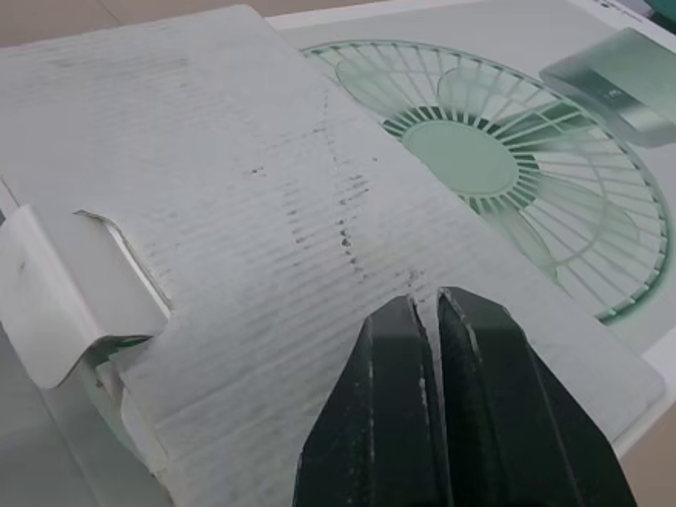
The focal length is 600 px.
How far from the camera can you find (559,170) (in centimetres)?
14.9

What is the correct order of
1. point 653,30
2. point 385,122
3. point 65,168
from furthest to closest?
point 653,30 → point 385,122 → point 65,168

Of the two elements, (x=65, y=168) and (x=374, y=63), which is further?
(x=374, y=63)

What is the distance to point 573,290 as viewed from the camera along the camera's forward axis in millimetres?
122

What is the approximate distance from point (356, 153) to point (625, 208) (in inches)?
2.66

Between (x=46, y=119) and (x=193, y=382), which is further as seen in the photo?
(x=46, y=119)

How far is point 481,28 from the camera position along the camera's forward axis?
0.659ft

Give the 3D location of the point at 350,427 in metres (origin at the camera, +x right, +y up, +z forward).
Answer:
(0.001, -0.021, 0.071)

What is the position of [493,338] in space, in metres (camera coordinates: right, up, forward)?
(0.021, -0.011, 0.080)

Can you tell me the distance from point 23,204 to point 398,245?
69 mm

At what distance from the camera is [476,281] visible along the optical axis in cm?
11.5

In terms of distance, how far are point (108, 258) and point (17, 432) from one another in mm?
85

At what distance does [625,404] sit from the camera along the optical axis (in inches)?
4.07

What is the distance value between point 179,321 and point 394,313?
3.5cm

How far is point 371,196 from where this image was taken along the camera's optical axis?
12.7 centimetres

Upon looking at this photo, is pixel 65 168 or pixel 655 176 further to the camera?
pixel 655 176

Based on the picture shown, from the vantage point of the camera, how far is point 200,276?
4.20 inches

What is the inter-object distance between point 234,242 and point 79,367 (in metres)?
0.033

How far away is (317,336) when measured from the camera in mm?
102

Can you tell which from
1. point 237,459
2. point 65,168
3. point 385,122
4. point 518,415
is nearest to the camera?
point 518,415

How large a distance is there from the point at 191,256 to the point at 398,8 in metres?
0.131

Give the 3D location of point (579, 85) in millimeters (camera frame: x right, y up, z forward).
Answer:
(76, 53, 184)

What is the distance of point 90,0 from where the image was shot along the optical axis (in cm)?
32.7
